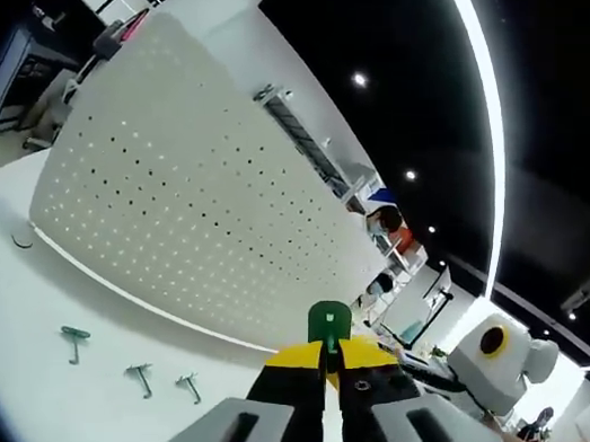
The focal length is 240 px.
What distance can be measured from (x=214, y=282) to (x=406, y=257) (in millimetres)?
5070

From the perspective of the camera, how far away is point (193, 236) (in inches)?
13.51

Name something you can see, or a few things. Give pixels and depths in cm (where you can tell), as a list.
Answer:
- perforated mounting plate [185,213]: 32.5 cm
- counter [61,405]
- green hook [328,323]: 12.2 cm

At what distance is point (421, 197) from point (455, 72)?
2641 millimetres

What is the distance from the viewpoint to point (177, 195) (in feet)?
1.02

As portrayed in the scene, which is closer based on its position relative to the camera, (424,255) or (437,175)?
(437,175)

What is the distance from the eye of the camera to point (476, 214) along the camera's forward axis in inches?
115.66

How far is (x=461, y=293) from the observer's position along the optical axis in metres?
4.55

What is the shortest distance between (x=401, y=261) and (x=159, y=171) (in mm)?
4509

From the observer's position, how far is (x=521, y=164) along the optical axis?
161.5 centimetres

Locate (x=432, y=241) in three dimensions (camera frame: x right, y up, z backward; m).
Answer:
(3.105, -0.460, -4.756)

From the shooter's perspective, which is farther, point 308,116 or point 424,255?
point 424,255

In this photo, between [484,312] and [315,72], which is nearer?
[315,72]

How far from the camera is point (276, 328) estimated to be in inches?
19.83

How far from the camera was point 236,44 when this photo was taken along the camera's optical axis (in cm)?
208.7

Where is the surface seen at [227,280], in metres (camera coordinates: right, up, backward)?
(-0.121, -0.102, -0.399)

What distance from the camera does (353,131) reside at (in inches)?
128.24

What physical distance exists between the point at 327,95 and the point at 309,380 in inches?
130.15
